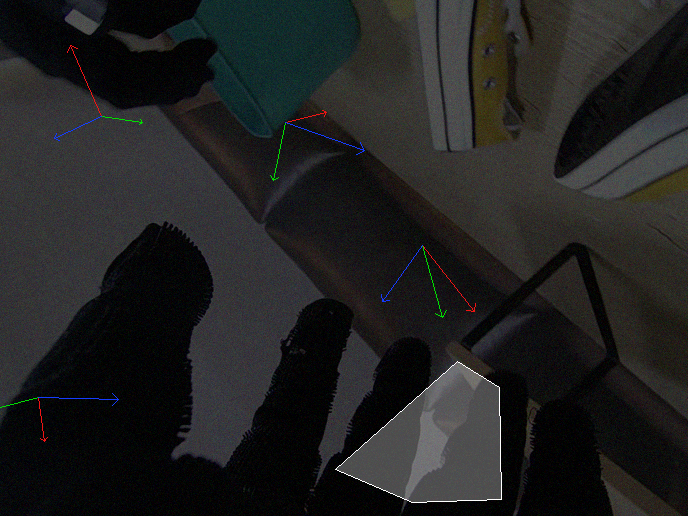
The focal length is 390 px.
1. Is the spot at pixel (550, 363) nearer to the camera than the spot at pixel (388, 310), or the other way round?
The spot at pixel (550, 363)
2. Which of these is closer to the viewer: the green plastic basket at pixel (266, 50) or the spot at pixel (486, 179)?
The green plastic basket at pixel (266, 50)
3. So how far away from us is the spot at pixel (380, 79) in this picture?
48.6cm
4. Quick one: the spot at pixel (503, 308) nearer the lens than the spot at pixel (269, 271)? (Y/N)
Y
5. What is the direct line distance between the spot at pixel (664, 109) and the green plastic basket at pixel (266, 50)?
33.7cm
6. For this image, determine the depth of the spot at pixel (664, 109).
14.9cm
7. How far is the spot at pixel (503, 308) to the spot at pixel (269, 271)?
39.1cm
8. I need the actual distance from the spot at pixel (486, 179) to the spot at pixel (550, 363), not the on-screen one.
24.8cm
